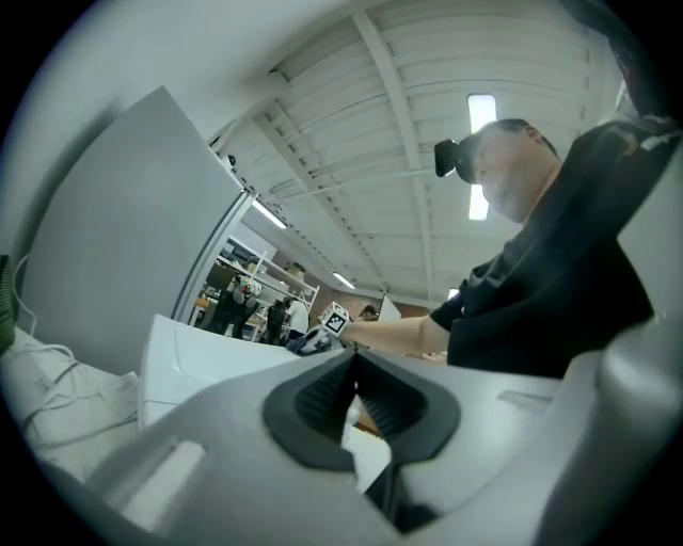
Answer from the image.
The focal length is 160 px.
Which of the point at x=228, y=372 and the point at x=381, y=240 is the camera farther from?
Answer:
Probably the point at x=381, y=240.
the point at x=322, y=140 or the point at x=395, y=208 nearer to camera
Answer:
The point at x=322, y=140 is closer to the camera.
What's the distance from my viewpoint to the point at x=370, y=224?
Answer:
The depth is 2.64 m.
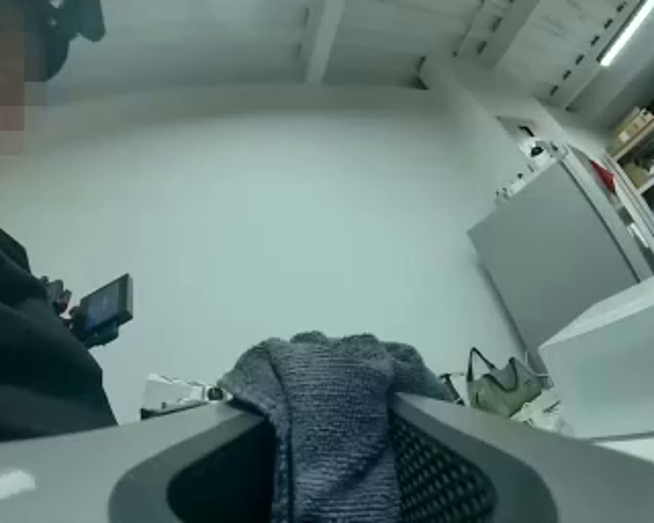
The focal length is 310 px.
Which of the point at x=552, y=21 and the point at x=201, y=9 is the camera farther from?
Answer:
Probably the point at x=552, y=21.
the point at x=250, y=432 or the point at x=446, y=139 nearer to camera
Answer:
The point at x=250, y=432 is closer to the camera.
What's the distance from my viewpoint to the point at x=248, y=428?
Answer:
The depth is 0.08 m.
